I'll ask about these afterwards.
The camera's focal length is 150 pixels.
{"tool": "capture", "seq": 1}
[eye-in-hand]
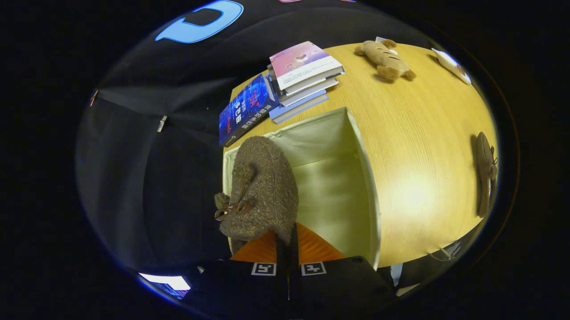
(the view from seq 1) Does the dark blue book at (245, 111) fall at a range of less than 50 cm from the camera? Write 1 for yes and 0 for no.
1
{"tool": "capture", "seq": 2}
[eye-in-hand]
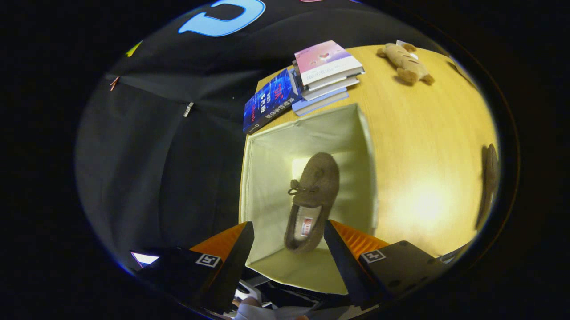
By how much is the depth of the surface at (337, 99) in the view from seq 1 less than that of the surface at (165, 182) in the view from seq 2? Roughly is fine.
24 cm
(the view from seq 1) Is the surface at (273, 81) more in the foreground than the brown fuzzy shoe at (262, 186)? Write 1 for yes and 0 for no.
0
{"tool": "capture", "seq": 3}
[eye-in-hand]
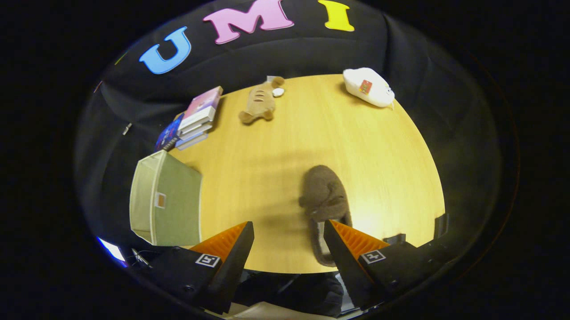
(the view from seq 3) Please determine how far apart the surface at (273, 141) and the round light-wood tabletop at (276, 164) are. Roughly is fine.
about 9 cm
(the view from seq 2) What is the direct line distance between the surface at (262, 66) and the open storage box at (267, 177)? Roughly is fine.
about 71 cm
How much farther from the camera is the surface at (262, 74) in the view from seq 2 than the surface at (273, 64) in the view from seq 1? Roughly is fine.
33 cm
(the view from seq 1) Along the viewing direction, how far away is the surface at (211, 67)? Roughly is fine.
about 47 cm
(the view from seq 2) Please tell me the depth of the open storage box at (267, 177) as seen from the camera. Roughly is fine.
about 28 cm
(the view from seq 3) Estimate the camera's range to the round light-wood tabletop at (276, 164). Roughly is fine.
about 38 cm
